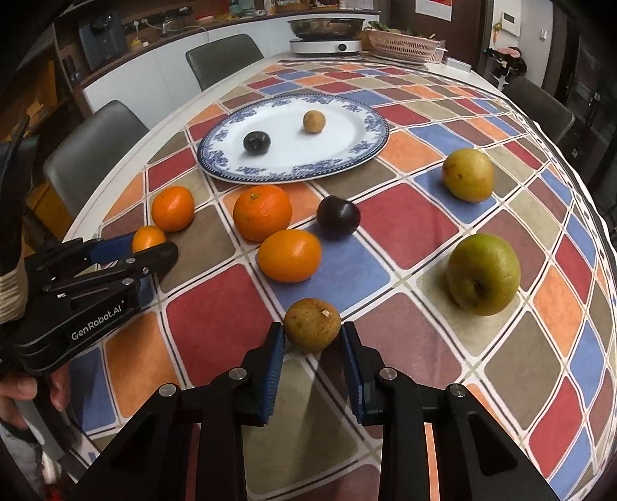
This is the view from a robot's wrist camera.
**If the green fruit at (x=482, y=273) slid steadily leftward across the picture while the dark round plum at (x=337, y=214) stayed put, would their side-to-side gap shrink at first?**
yes

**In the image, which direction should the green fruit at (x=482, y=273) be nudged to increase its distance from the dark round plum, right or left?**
right

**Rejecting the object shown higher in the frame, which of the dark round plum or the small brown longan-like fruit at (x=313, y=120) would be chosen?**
the dark round plum

